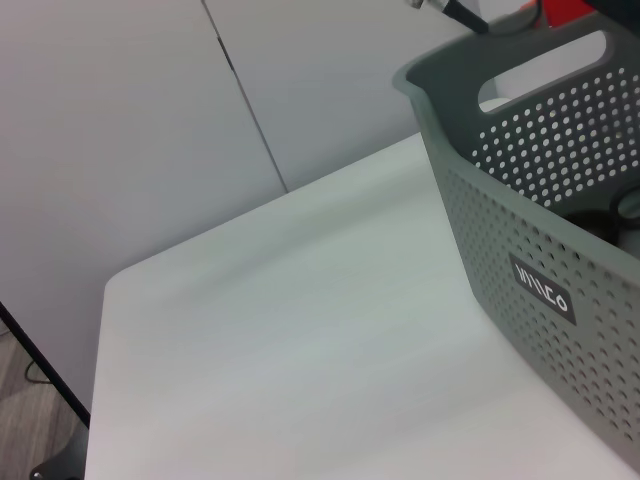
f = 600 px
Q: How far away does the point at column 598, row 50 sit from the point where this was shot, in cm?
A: 65.9
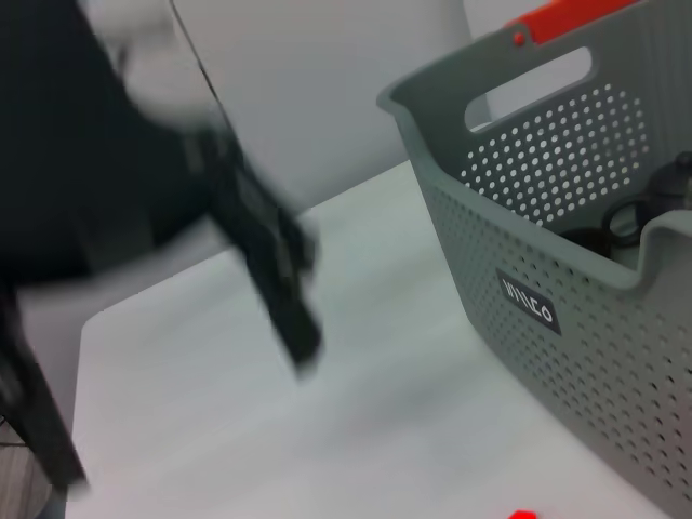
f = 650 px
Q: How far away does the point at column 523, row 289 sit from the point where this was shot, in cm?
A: 34.5
